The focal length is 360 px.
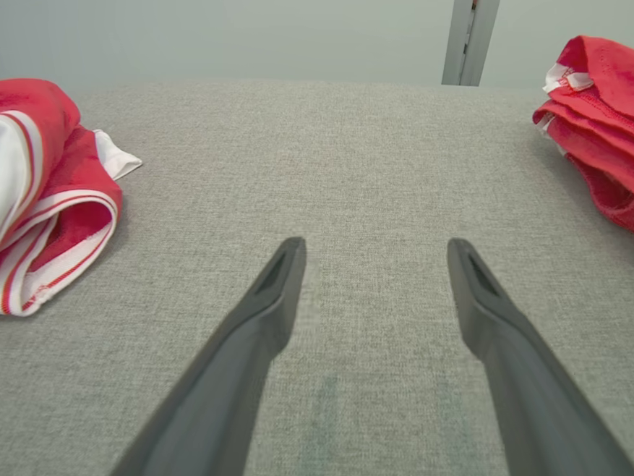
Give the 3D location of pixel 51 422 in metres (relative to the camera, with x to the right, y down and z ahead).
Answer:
(-0.105, 0.073, 0.150)

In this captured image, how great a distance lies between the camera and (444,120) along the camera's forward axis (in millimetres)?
291

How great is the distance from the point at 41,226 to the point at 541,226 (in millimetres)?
280

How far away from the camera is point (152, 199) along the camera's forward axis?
0.23 metres

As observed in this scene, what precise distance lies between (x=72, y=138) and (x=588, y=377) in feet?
1.04

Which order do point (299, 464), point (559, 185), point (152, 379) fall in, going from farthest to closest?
1. point (559, 185)
2. point (152, 379)
3. point (299, 464)

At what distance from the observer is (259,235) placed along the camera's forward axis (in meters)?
0.21

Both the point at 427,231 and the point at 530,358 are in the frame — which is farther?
the point at 427,231

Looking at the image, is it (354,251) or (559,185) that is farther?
(559,185)

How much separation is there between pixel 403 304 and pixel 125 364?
4.99 inches

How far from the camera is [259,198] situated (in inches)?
8.94

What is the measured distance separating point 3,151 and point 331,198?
166 millimetres

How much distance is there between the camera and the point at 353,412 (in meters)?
0.14

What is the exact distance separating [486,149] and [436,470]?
0.712ft

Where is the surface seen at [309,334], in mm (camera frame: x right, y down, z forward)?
(-3, 44, 162)

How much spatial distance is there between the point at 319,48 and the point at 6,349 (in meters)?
0.62

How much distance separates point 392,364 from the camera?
5.87 inches

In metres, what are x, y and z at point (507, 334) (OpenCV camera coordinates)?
(0.039, 0.020, 0.067)

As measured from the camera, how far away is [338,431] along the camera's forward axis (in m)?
0.14

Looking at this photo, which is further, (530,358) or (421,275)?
(421,275)

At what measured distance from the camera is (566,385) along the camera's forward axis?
5.6 centimetres

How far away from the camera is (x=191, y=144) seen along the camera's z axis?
0.28 metres

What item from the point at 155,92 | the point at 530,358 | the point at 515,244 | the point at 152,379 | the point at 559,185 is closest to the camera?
the point at 530,358
